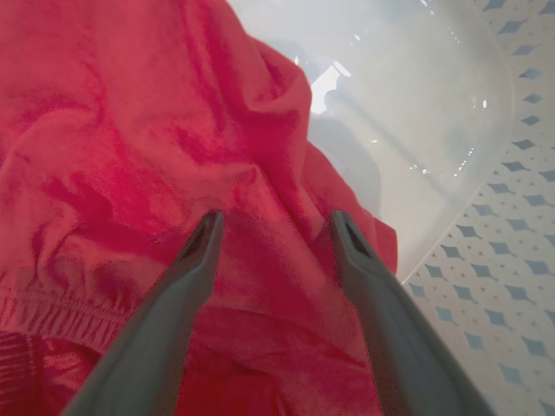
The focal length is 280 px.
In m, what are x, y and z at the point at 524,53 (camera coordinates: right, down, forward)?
(0.100, -0.063, 0.106)

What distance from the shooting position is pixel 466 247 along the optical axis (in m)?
0.12

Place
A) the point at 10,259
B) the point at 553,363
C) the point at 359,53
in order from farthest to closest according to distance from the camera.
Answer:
1. the point at 359,53
2. the point at 10,259
3. the point at 553,363

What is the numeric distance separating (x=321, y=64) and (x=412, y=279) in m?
0.11

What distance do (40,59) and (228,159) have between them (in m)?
0.08

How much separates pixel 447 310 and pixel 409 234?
0.137 feet

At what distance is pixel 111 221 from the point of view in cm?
11.2

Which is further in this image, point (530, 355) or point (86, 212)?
point (86, 212)

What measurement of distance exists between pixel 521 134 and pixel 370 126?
0.06 m

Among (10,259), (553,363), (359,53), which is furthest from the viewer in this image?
(359,53)

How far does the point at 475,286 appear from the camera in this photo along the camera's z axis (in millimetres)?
109

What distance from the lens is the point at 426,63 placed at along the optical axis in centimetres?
12.6

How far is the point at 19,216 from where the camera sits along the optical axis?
10.2cm

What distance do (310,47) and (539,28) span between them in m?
0.09

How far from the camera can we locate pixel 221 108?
10.8 centimetres

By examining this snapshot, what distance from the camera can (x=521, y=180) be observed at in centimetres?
11.1

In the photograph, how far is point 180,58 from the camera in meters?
0.10

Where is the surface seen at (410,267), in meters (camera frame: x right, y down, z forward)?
(0.067, 0.030, 0.140)

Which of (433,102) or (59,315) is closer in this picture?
(59,315)

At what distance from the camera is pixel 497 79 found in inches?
4.70

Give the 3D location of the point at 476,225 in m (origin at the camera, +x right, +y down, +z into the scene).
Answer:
(0.088, 0.008, 0.121)

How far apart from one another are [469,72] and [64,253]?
186mm
